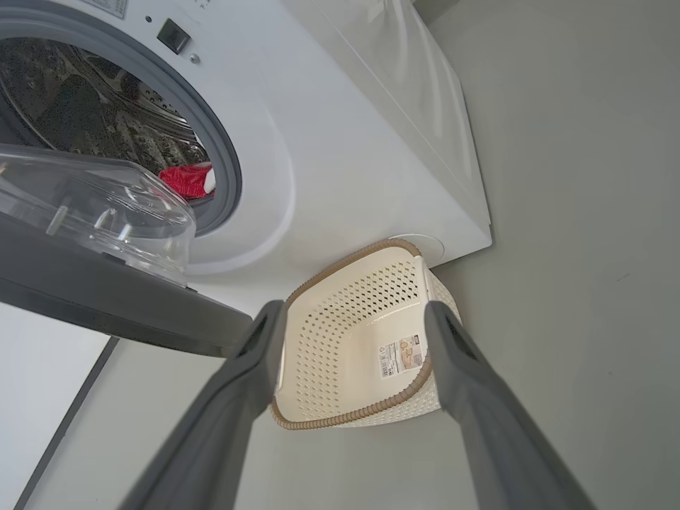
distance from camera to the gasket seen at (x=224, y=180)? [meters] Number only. 0.462
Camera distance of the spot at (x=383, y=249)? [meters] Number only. 0.519
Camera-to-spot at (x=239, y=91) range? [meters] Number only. 0.360
